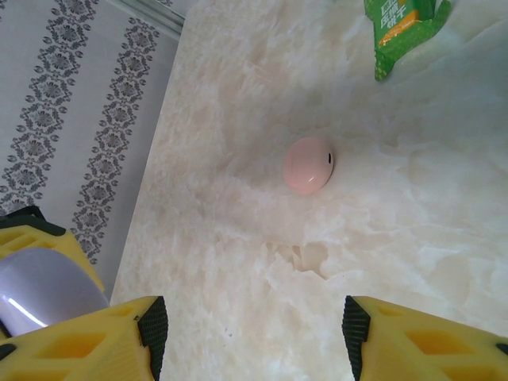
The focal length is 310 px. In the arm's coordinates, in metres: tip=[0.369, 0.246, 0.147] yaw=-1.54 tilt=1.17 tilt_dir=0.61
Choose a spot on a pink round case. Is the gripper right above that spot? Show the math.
Pink round case: at (309, 164)
Going straight down, the gripper lands at: (450, 320)
Error right in the picture ≈ -0.069 m
Error up in the picture ≈ 0.121 m
Picture right, in the arm's axes = (cos(yaw), sin(yaw)) = (cos(-1.54), sin(-1.54)) = (0.031, -1.000)
Picture up, in the arm's axes = (-sin(yaw), cos(yaw)) = (1.000, 0.031)
Move = error right * picture right + error up * picture up = -0.069 * (0.031, -1.000) + 0.121 * (1.000, 0.031) = (0.119, 0.073) m
Target = tip + move = (0.369, 0.246) + (0.119, 0.073) = (0.488, 0.319) m
Length of the move = sqrt(0.119^2 + 0.073^2) = 0.140 m
Lined up (within 0.02 m)? 0.140 >= 0.02, so no
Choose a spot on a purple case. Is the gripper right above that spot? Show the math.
Purple case: at (40, 290)
Going straight down, the gripper lands at: (450, 320)
Error right in the picture ≈ -0.034 m
Error up in the picture ≈ 0.006 m
Picture right, in the arm's axes = (cos(yaw), sin(yaw)) = (cos(-1.54), sin(-1.54)) = (0.031, -1.000)
Picture up, in the arm's axes = (-sin(yaw), cos(yaw)) = (1.000, 0.031)
Move = error right * picture right + error up * picture up = -0.034 * (0.031, -1.000) + 0.006 * (1.000, 0.031) = (0.005, 0.034) m
Target = tip + move = (0.369, 0.246) + (0.005, 0.034) = (0.374, 0.280) m
Length of the move = sqrt(0.005^2 + 0.034^2) = 0.034 m
Lined up (within 0.02 m)? 0.034 >= 0.02, so no
